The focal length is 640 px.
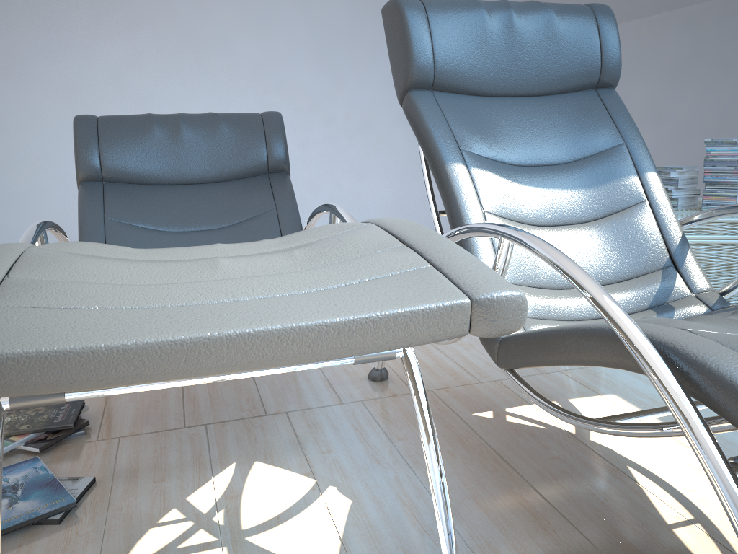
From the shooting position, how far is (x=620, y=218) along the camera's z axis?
5.88ft

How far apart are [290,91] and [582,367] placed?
264 centimetres

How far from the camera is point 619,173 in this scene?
1.84 metres

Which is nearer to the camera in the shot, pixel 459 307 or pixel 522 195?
pixel 459 307

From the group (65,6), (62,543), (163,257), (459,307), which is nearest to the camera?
(459,307)

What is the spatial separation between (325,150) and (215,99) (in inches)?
29.9

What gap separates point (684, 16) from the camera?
362cm

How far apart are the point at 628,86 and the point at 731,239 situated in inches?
79.8

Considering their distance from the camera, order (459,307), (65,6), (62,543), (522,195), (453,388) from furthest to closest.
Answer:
(65,6), (453,388), (522,195), (62,543), (459,307)

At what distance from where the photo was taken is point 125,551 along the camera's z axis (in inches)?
54.0

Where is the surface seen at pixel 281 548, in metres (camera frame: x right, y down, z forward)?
(-0.19, 0.58, 1.37)

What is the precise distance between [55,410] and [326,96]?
2.80m

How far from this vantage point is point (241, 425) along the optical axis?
1959 mm

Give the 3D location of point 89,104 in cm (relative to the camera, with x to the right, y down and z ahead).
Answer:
(-164, -102, 376)

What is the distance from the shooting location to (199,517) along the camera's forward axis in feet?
4.88

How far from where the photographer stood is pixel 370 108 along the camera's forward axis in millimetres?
4257

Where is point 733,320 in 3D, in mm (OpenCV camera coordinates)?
(674, 81, 1182)

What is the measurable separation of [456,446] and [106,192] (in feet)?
4.52

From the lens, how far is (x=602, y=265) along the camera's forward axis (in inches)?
67.9

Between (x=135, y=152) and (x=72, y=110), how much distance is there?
189cm

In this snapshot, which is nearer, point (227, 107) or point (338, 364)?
point (338, 364)

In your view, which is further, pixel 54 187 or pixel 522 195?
pixel 54 187

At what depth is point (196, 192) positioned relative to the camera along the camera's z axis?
7.22 ft
